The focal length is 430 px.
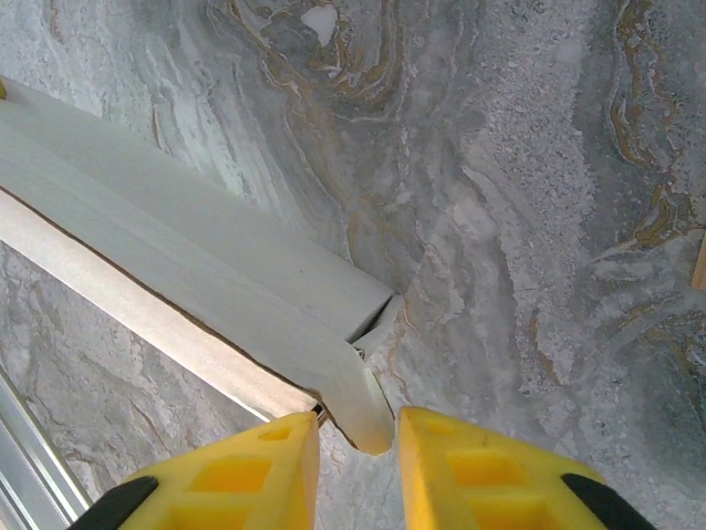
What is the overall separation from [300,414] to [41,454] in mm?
280

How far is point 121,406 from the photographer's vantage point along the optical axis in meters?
0.26

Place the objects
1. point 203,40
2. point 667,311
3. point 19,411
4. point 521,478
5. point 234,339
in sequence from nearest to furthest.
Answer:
point 521,478 < point 234,339 < point 667,311 < point 203,40 < point 19,411

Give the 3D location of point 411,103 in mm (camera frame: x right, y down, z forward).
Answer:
(30, -84, 224)

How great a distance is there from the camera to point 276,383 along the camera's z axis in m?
0.10

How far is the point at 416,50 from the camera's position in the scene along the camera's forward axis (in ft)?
0.73

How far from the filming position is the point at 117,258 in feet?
0.36

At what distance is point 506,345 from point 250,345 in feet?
0.52

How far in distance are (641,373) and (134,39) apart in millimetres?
330

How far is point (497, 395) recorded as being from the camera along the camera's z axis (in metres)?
0.22

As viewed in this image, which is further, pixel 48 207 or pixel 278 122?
pixel 278 122

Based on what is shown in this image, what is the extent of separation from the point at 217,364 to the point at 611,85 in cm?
21.7

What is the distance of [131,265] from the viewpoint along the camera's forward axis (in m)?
0.11

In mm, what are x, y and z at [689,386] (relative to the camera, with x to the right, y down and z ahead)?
(161, 58, 203)

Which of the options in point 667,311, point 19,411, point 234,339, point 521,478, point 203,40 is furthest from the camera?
point 19,411

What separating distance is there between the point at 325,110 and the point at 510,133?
0.10m

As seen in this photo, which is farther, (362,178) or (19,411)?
(19,411)

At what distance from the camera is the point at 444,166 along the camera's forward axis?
222 mm

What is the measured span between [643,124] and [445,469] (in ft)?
0.69

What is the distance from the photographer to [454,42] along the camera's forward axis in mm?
219

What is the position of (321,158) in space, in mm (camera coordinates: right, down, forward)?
(-17, -57, 234)

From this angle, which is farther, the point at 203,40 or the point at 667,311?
the point at 203,40

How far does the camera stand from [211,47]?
243mm
